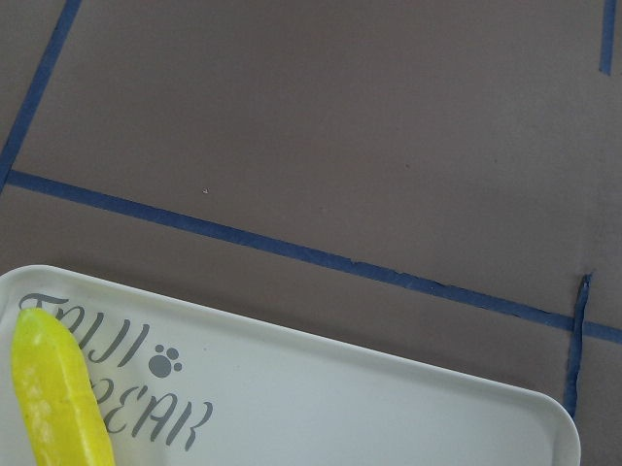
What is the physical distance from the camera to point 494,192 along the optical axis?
33.1cm

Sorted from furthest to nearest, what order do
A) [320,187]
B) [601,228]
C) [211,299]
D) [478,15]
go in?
[478,15], [601,228], [320,187], [211,299]

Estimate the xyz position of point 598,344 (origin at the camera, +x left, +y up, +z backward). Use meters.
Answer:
(-0.202, -0.077, -0.318)

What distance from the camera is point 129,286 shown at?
279mm

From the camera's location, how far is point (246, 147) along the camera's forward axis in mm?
315

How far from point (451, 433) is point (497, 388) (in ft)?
0.14

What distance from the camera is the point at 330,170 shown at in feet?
1.05

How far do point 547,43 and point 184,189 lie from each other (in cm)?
30.9

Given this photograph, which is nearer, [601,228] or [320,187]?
[320,187]

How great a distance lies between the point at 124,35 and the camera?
1.051 feet

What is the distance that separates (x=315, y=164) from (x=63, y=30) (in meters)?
0.20

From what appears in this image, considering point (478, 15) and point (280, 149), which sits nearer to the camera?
point (280, 149)

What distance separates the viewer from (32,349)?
9.69 inches

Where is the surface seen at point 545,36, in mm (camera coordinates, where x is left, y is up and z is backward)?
(-189, 161, -364)

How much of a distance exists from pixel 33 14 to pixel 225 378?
0.28 metres

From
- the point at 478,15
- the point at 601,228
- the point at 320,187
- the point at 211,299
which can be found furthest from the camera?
the point at 478,15

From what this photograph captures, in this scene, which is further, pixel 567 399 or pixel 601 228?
pixel 601 228

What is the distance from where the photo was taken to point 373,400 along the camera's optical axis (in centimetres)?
29.0

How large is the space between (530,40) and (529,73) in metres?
0.03

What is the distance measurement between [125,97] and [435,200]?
229mm

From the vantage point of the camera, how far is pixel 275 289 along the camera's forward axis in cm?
29.8

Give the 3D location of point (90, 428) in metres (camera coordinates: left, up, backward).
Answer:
(0.119, -0.105, -0.244)

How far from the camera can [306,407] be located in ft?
0.93
